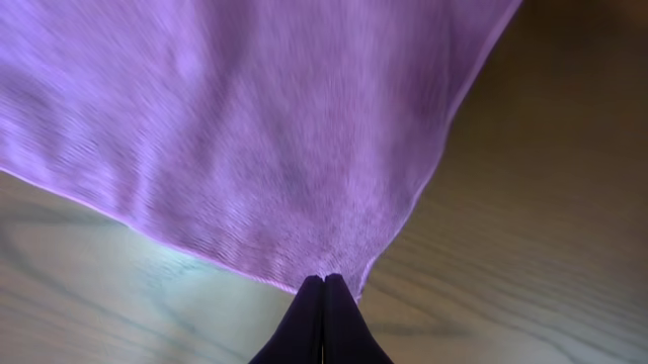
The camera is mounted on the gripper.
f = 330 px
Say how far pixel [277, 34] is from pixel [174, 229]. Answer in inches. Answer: 4.6
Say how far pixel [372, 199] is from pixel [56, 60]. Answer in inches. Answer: 6.8
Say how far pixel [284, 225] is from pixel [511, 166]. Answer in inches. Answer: 4.9
